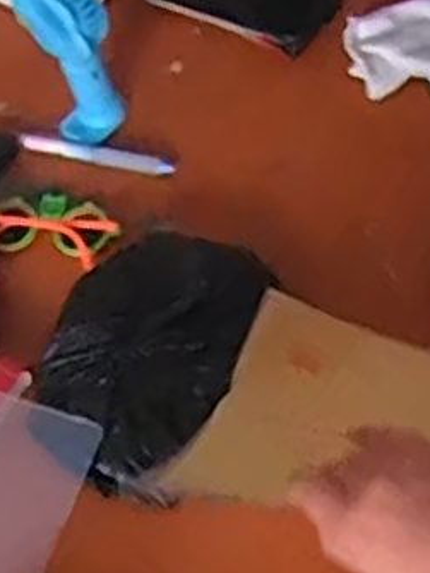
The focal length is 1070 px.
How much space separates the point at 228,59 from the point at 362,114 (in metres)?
0.124

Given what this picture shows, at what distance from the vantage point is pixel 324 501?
52.5cm

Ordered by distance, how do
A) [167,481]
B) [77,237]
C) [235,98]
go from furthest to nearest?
[235,98] > [77,237] > [167,481]

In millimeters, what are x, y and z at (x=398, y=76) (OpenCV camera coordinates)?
(149, -170, 871)

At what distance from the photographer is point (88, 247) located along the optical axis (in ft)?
2.705

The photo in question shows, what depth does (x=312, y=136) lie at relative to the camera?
90.0 cm

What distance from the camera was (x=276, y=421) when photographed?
2.352ft

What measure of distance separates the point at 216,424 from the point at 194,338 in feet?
0.199

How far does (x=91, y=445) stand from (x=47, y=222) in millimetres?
197

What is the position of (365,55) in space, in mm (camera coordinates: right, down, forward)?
(123, -187, 873)

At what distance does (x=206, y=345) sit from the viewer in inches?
28.61

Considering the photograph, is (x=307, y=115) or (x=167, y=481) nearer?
(x=167, y=481)

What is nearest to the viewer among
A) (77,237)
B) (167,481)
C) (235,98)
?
(167,481)

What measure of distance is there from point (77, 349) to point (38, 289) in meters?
0.097

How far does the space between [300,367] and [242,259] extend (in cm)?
8.8

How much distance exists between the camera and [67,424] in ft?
2.388

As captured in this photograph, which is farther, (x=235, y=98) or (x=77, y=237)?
(x=235, y=98)

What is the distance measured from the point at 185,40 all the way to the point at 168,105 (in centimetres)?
5.6

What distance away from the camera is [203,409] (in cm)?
71.4

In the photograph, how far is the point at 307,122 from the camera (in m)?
0.898

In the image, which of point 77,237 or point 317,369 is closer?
point 317,369

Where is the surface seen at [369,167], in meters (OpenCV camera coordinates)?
(0.129, -0.099, 0.894)

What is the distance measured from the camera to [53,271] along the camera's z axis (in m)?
0.828
